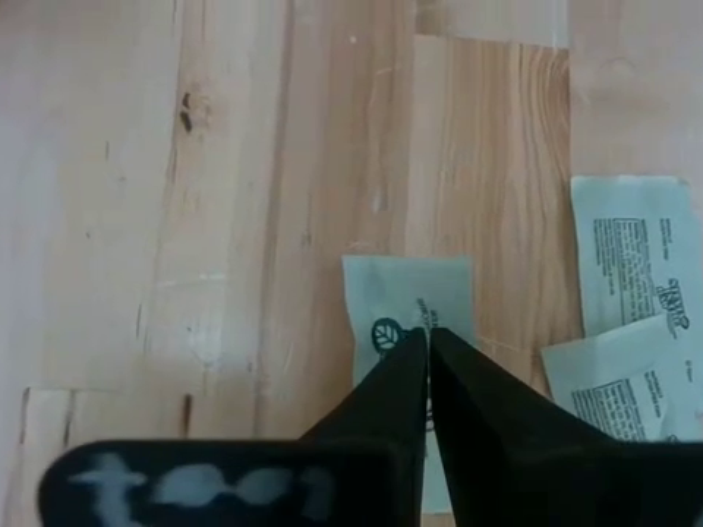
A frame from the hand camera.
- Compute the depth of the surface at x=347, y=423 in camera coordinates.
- 2.5 in
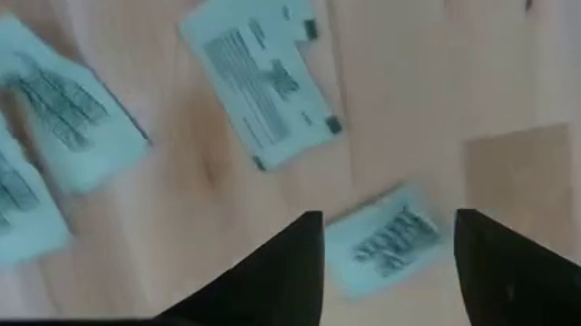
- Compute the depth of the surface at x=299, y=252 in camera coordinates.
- 3.2 in
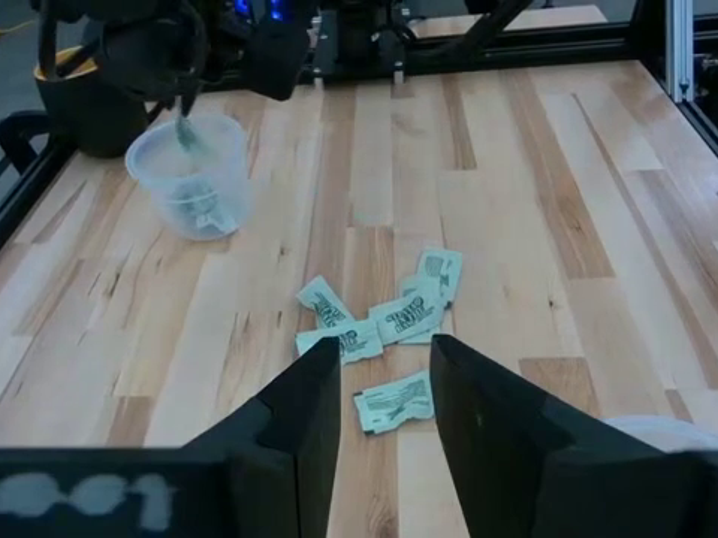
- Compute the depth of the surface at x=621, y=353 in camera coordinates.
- 13.7 in
